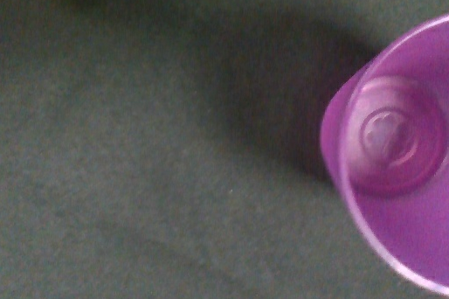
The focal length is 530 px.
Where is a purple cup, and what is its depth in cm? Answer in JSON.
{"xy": [406, 132], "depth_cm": 22.4}
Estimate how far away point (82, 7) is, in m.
0.232
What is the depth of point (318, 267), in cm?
22.8
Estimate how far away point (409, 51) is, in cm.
17.9
